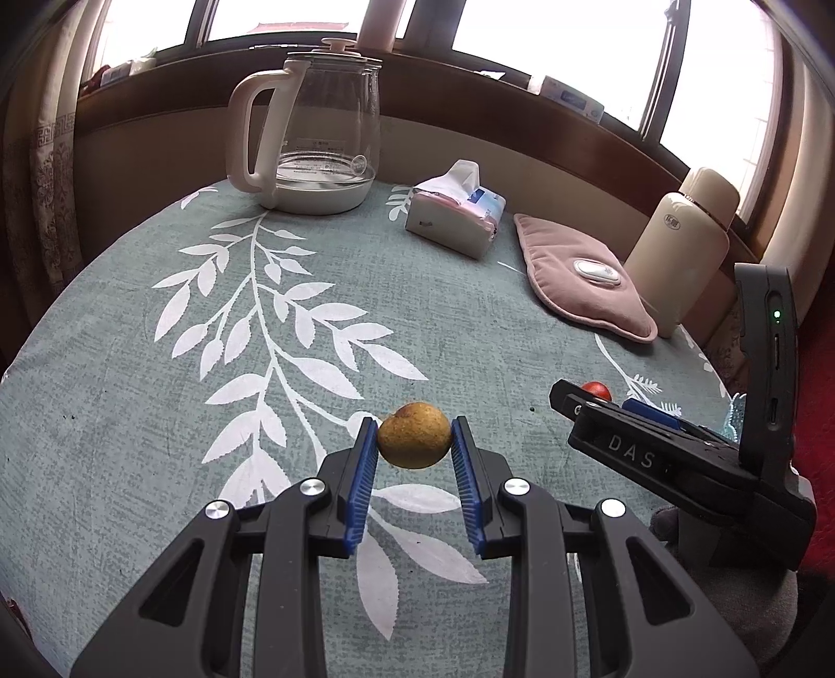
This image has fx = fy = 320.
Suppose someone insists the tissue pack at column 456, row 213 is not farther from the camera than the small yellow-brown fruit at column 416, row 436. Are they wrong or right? wrong
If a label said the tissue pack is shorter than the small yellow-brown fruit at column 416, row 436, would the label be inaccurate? yes
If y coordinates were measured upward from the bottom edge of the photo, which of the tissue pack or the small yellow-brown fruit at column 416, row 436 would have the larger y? the tissue pack
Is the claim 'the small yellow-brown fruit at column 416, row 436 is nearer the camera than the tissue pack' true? yes
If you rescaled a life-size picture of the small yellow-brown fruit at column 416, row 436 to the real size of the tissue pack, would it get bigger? yes
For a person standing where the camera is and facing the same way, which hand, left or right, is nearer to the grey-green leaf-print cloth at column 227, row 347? left
